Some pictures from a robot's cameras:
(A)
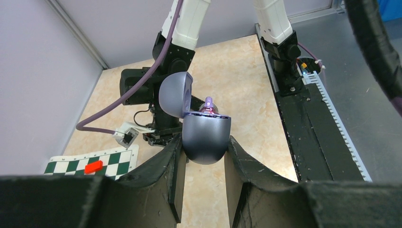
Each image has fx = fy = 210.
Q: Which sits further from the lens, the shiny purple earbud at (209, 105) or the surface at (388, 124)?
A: The surface at (388, 124), it's more distant.
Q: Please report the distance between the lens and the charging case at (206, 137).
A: Around 106 millimetres.
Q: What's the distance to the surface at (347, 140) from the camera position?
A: Its depth is about 459 millimetres.
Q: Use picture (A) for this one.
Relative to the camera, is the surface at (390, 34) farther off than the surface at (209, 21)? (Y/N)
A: N.
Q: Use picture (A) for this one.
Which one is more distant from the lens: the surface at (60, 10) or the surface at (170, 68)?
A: The surface at (60, 10) is deeper.
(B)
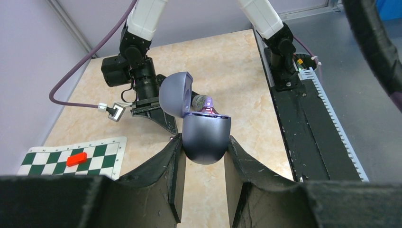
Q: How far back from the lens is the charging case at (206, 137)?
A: Maybe 106 millimetres.
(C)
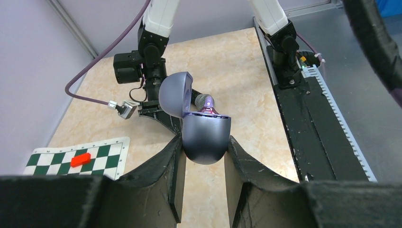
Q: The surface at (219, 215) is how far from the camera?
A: 408 millimetres, roughly.
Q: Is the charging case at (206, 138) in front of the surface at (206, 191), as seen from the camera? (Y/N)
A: Y.
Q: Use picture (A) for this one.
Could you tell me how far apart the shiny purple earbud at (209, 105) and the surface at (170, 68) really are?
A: 289 millimetres
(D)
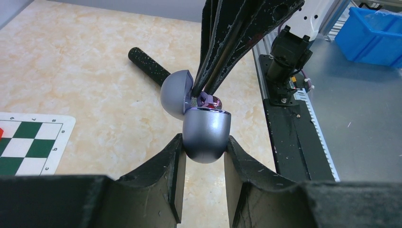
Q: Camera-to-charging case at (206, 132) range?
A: That's 106 millimetres.
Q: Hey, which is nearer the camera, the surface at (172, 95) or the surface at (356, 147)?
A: The closer one is the surface at (172, 95).
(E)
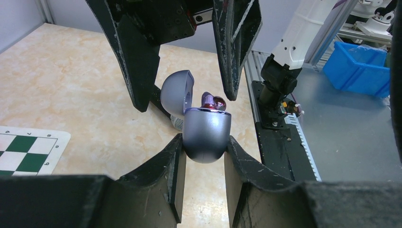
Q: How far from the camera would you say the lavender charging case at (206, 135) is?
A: Estimated at 106 millimetres.
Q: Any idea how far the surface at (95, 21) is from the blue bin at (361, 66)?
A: About 934 millimetres, straight-line.
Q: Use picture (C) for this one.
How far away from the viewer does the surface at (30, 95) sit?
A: About 642 millimetres from the camera.
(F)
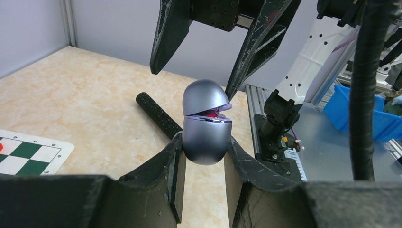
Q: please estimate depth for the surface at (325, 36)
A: It's roughly 428 millimetres from the lens.
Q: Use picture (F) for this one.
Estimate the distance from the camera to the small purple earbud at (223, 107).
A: Roughly 117 millimetres from the viewpoint.
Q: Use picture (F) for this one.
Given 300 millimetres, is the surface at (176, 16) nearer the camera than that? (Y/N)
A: Y.
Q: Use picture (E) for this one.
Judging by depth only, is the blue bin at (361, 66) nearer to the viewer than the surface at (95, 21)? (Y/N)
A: Y.
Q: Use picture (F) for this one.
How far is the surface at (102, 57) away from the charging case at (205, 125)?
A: ~794 millimetres
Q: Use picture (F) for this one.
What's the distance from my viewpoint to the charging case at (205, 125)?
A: The camera is 104 millimetres from the charging case at (205, 125).
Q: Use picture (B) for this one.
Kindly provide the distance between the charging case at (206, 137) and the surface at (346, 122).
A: Approximately 491 millimetres.
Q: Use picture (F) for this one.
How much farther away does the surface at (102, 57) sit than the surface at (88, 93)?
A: The gap is 184 millimetres.
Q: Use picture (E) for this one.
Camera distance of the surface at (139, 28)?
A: Roughly 172 millimetres from the viewpoint.
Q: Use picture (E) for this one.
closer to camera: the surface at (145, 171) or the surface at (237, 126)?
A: The surface at (145, 171) sits closer.
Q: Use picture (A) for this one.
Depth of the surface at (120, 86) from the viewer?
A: Depth: 403 millimetres.
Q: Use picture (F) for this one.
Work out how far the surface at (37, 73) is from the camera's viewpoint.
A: About 596 millimetres from the camera.
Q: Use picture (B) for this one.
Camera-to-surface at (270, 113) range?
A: It's about 533 millimetres away.
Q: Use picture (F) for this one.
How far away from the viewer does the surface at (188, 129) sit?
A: Around 109 millimetres.
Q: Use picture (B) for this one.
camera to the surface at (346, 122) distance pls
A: Estimated at 470 millimetres.
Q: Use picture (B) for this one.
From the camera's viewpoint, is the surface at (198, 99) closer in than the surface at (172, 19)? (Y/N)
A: Y.
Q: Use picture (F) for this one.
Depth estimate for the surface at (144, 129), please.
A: The depth is 522 millimetres.
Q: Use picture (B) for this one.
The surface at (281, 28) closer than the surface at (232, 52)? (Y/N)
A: Y.
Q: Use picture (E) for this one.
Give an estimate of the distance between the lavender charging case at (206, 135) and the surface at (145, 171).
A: About 37 millimetres apart.
